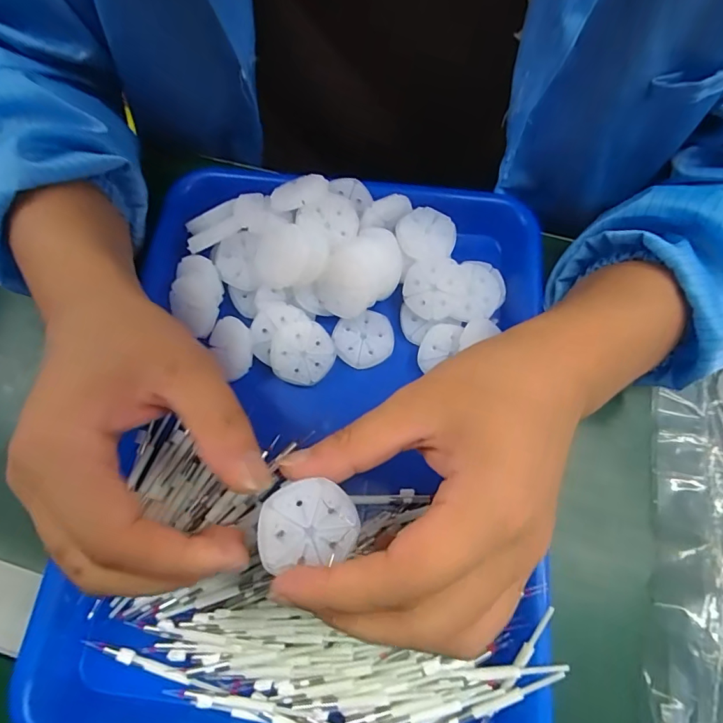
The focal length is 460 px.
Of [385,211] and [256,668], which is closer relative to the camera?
[256,668]

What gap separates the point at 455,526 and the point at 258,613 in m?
0.140

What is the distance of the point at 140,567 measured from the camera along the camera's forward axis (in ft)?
0.531

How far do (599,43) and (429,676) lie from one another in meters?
0.304

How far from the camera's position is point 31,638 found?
223 millimetres

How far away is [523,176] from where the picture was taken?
0.305m

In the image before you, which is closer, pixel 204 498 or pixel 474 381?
pixel 474 381

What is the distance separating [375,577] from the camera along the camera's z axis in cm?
15.3

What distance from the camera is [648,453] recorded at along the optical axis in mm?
278

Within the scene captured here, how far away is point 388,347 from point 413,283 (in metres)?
0.043

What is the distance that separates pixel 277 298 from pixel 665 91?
23.2 centimetres

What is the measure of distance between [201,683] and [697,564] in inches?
10.48

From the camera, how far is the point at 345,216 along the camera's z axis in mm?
294

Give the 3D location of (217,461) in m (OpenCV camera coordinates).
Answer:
(-0.054, 0.037, 0.172)

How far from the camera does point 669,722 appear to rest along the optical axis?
0.225 meters

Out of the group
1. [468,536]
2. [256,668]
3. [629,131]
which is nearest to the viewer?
[468,536]

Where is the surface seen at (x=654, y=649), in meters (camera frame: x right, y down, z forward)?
(0.153, 0.151, 0.242)

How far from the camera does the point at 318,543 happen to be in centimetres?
17.8

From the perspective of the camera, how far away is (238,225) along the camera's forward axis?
11.44 inches

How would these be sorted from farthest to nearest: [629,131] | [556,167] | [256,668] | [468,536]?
1. [556,167]
2. [629,131]
3. [256,668]
4. [468,536]

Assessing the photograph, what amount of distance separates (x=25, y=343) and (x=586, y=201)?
384 mm

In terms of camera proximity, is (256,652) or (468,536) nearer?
(468,536)

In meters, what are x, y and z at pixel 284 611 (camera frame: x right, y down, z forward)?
(-0.040, 0.128, 0.236)
